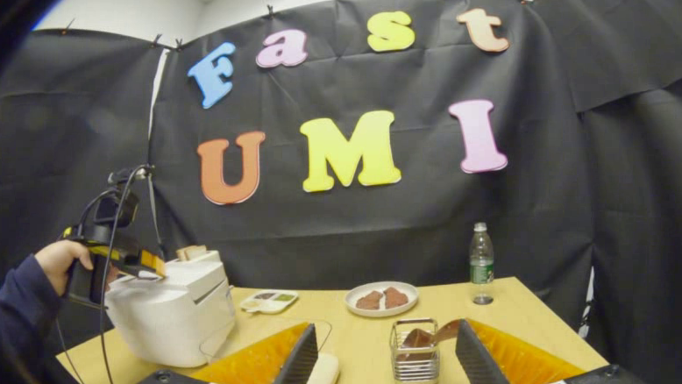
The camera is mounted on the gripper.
Estimate the true distance between the cooker near [174, 320] and the wooden spoon near [445, 332]. [centimeters]
Answer:
43.4
The small white tray near [268, 301] is how far from the camera in centimeters?
Answer:
78.1
How far into the scene is the cooker near [174, 320], counting from the camera in centimeters?
Answer:
37.0
How do the wooden spoon near [445, 332] and the point at [303, 108] compare, which is closer to the camera?
Answer:
wooden spoon near [445, 332]
